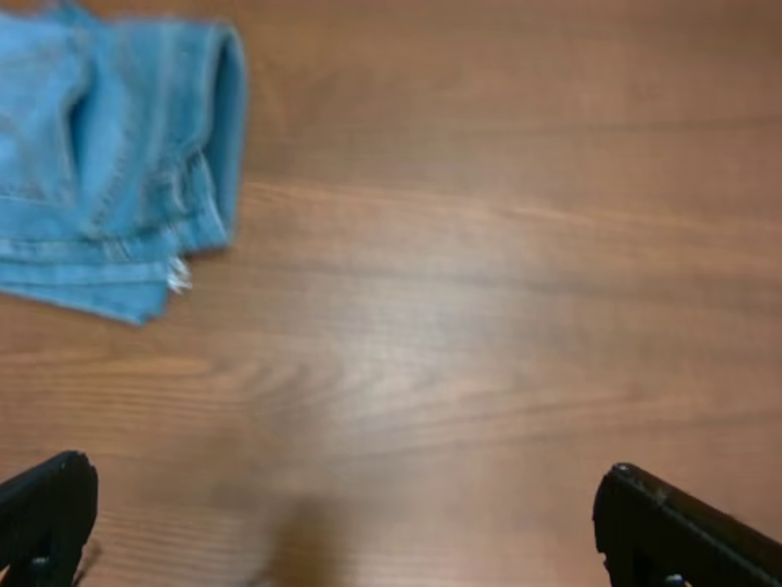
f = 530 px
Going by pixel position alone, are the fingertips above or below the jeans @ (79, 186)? Below.
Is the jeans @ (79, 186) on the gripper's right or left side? Left.
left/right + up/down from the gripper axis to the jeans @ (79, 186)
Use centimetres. Left: 21.8 cm / down: 3.6 cm.
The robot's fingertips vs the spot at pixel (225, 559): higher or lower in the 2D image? Higher.
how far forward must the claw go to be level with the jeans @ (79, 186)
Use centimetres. About 34.5 cm.
